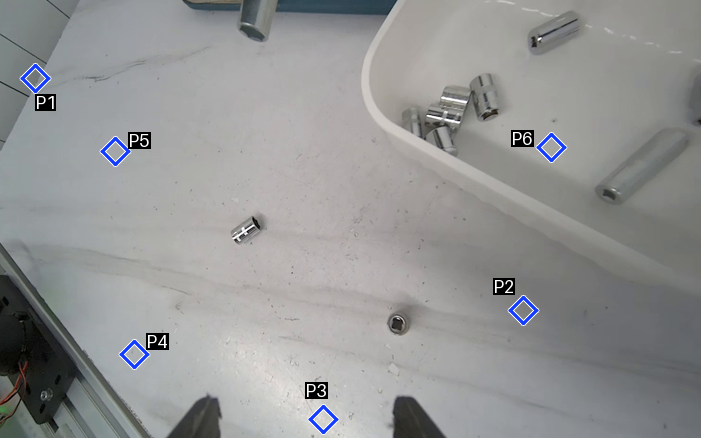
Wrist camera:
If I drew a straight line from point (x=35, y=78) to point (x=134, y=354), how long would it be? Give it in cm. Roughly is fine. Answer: approx. 48 cm
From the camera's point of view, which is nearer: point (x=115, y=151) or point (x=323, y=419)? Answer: point (x=323, y=419)
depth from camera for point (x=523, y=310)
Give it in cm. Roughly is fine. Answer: approx. 23 cm
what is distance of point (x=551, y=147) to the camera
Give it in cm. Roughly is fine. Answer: approx. 25 cm
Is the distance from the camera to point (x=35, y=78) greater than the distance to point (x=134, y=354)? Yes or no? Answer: yes
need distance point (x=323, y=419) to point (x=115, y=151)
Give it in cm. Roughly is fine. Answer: approx. 38 cm
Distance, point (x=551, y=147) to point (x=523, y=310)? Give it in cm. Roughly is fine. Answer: approx. 11 cm
